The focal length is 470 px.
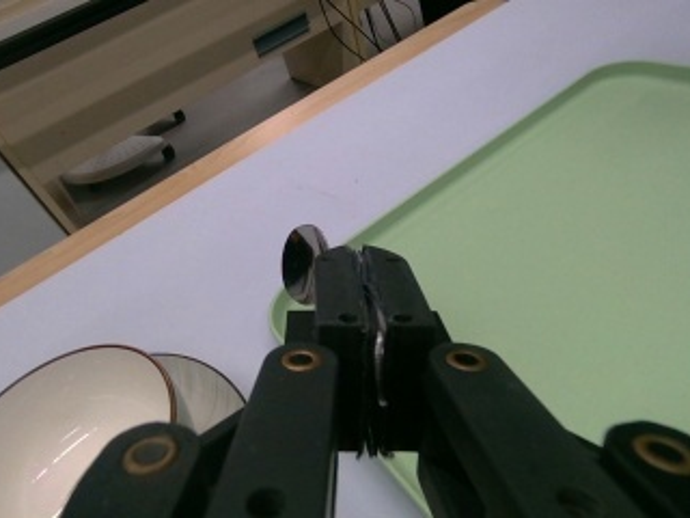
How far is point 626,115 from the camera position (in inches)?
14.64

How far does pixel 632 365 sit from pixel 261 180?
12.62 inches

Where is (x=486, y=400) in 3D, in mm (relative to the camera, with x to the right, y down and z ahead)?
(19, 19, 65)

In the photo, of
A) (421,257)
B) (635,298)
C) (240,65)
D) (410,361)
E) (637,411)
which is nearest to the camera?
(410,361)

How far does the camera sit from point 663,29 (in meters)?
0.46

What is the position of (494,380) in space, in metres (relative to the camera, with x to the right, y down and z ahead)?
(0.021, 0.018, 0.069)

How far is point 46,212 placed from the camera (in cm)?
125.4

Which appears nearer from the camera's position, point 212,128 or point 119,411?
point 119,411

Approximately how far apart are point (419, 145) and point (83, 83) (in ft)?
3.84

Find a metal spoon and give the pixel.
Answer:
[305, 260]

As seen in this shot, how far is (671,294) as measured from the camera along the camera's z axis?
10.04 inches

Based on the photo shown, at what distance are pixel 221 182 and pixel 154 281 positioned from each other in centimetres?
12.9

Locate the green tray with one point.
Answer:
(609, 268)

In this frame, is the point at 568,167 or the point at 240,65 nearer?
the point at 568,167

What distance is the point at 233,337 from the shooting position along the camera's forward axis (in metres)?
0.30

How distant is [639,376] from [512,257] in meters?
0.10

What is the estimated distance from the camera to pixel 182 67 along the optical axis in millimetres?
1343

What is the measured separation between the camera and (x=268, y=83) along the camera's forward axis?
2105 mm

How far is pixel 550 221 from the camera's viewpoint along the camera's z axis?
31.1 centimetres

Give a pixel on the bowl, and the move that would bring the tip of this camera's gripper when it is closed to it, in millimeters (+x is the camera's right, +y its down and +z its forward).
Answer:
(48, 432), offset (-148, 79, 107)

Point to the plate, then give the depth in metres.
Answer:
(208, 383), 0.248 metres
